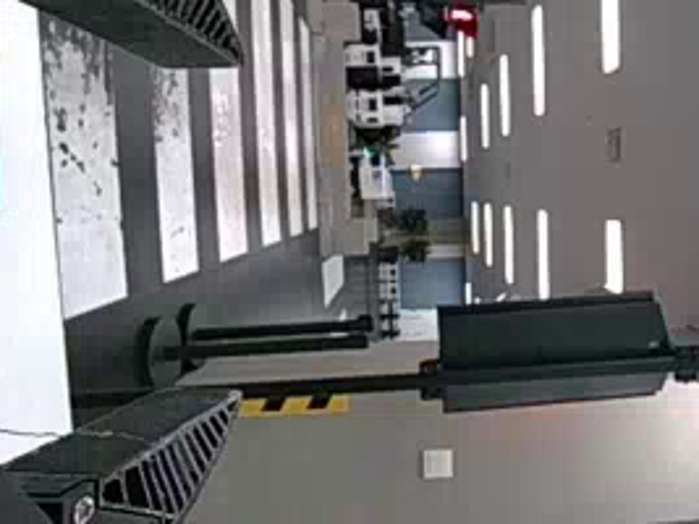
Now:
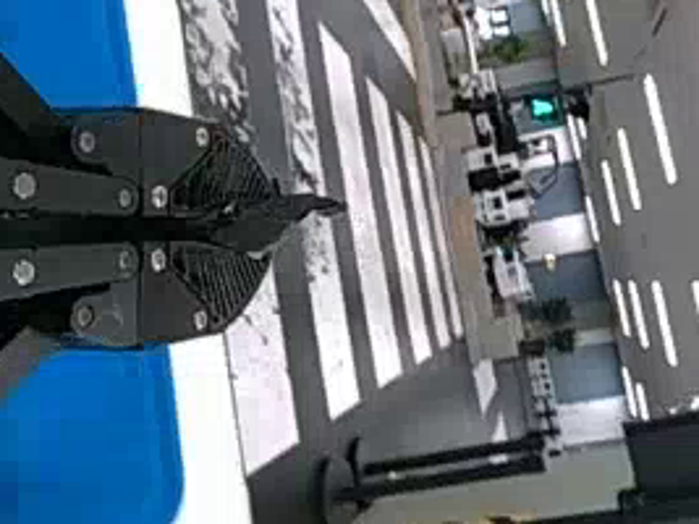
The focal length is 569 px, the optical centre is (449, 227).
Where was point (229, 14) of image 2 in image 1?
out of view
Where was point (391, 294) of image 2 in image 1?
[246, 172]
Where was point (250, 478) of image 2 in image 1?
[68, 320]
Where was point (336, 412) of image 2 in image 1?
[170, 275]
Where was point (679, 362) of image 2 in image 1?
[514, 282]
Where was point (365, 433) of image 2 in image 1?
[199, 301]
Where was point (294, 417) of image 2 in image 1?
[124, 272]
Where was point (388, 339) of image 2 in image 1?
[237, 216]
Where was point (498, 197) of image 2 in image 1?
[374, 99]
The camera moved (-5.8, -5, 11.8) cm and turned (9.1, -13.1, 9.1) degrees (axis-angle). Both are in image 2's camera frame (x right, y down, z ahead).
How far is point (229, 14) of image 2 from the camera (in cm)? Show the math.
In image 1: out of view, so can't triangulate
Depth by eye ≈ 241.9 cm
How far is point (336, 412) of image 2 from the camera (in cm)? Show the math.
In image 1: (170, 275)
Lens distortion: small
Corrected for the turn = (170, 275) rotated by (-9.1, 13.1, -9.1) degrees = (328, 393)
Disparity in y = 393 - 412 = -19 px
Pixels from centre = 393 - 227 = 166 px
Depth = (focal length * move down - pixels from centre * move ahead) / disparity = (569 * (-5) - 166 * 11.8) / (-19) = (-2845 - 1958.8) / (-19) = -4803.8 / (-19) = 252.8 cm
